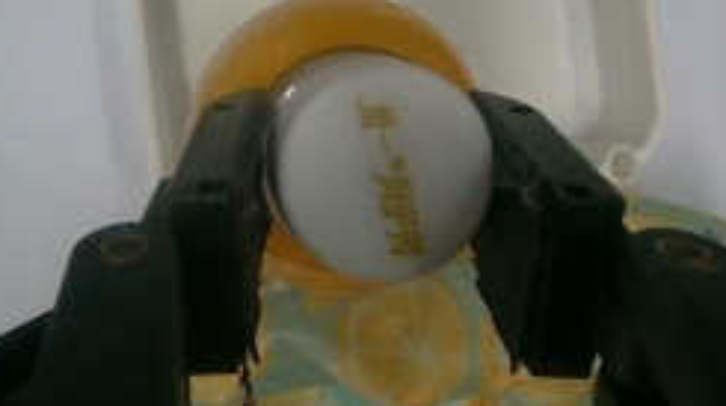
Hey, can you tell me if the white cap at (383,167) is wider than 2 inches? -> Nope.
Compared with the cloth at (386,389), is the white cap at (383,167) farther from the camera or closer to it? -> closer
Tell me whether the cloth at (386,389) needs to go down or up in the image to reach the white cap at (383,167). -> up
